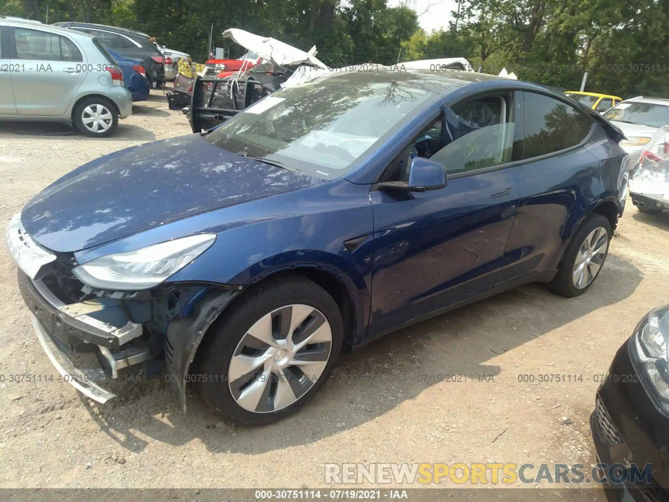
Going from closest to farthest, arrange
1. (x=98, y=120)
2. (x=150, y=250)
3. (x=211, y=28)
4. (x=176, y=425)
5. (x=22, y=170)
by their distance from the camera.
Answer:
(x=150, y=250), (x=176, y=425), (x=22, y=170), (x=98, y=120), (x=211, y=28)

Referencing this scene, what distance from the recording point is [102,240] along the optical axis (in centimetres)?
212

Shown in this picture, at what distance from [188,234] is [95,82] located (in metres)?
6.82

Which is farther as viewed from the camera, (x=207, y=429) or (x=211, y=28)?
(x=211, y=28)

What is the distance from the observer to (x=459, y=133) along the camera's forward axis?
117 inches

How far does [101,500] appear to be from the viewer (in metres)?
2.01

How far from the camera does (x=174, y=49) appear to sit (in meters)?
21.6

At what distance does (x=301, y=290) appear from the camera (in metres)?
2.30

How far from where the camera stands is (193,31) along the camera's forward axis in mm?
21656

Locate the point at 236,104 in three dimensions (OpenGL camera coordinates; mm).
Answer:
(-1352, 2014, -6898)

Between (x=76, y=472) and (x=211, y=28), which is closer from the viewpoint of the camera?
(x=76, y=472)

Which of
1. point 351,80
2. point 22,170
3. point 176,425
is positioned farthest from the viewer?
point 22,170

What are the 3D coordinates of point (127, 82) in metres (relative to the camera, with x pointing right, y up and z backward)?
(-4.11, 3.34, -9.91)

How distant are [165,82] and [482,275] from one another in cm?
1228

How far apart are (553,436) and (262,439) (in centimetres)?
153

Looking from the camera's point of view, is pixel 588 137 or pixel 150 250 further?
pixel 588 137

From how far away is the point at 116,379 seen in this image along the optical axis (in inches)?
101

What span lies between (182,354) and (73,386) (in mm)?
628

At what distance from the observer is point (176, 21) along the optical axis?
22.3 meters

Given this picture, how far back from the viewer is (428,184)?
2.50 m

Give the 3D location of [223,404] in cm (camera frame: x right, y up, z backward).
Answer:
(-50, -69, -225)

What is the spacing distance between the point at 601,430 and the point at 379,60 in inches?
992

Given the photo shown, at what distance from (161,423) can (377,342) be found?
1420mm
